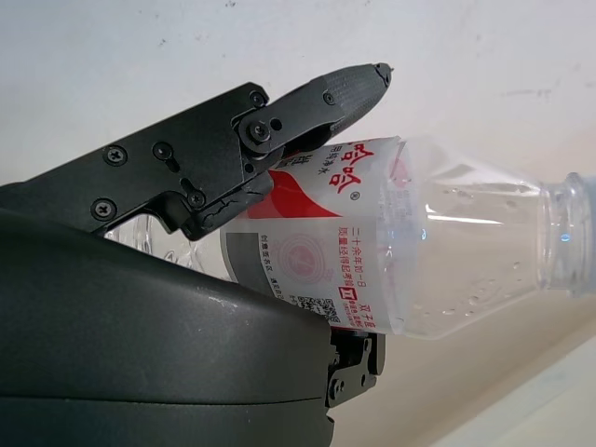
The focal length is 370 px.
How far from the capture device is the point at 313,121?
92mm

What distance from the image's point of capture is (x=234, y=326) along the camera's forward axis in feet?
0.215

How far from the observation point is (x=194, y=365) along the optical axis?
0.060 metres

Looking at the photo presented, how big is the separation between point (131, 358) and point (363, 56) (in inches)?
10.30

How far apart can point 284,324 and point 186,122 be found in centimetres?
4.7

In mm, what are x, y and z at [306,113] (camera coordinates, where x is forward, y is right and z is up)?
(91, 0, 28)

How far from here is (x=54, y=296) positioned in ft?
0.160

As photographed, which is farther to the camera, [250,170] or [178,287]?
[250,170]

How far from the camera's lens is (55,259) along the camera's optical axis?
0.050 m

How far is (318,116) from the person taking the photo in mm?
92

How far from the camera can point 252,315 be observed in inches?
2.71

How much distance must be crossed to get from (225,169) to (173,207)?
14 mm

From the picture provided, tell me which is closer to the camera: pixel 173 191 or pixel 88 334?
pixel 88 334

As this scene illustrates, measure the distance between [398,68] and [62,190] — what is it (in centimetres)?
27.6

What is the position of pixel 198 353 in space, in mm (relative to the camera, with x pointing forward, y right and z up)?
(61, -18, -21)

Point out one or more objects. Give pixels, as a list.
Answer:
- red-and-white label (372, 242)

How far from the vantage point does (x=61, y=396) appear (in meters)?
0.048
